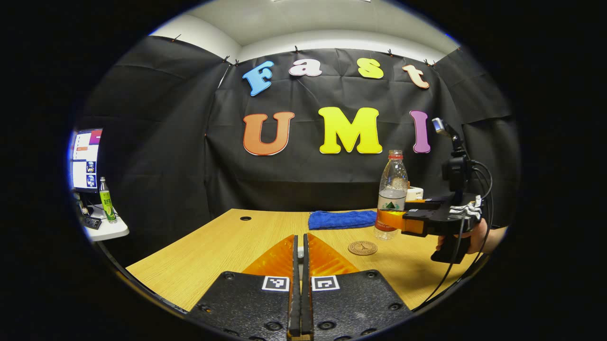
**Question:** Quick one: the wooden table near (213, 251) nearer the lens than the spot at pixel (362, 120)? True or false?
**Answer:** True

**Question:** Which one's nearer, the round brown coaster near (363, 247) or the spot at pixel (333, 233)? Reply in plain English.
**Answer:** Should be the round brown coaster near (363, 247).

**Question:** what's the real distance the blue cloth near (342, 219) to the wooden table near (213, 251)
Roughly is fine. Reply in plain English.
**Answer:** About 45 cm, straight-line.

